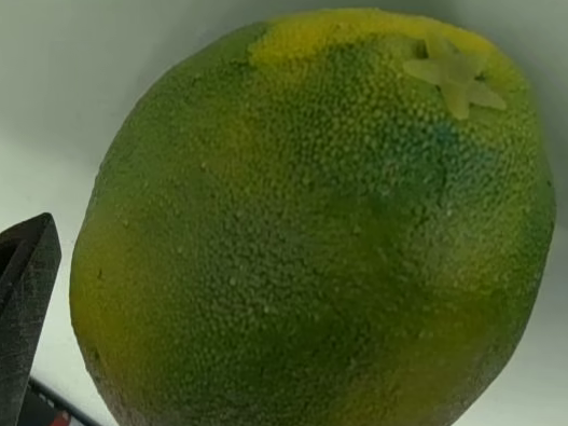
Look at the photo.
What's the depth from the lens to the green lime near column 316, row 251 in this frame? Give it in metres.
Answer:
0.070
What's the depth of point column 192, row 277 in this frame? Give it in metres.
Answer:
0.075
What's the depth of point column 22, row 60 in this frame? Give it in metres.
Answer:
0.138
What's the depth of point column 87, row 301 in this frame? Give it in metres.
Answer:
0.088
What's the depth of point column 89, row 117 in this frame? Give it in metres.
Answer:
0.144
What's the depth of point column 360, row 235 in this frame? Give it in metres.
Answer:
0.070
